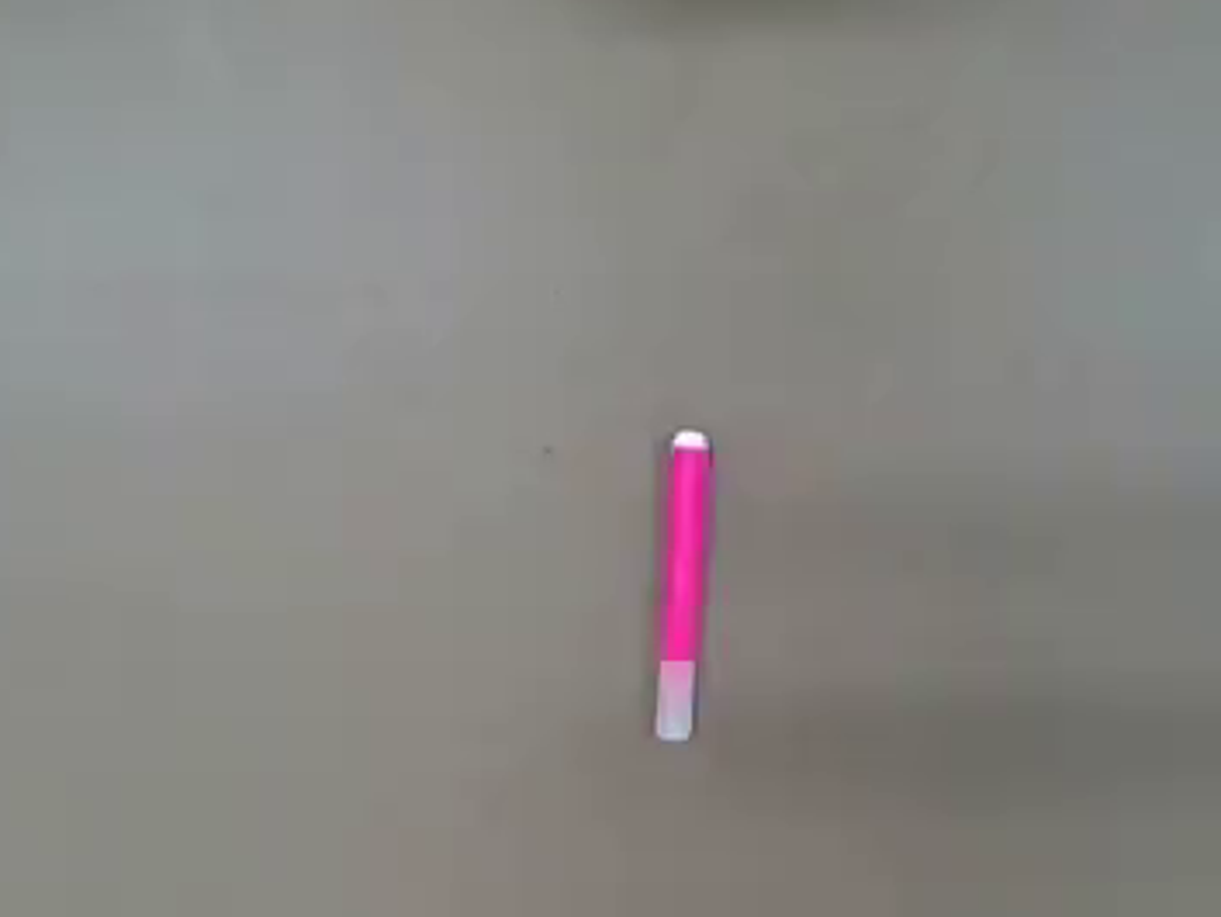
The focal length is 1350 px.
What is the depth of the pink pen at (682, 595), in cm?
58.4
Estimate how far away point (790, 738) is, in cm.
59.9
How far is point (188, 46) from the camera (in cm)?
54.6
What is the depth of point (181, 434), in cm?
57.7
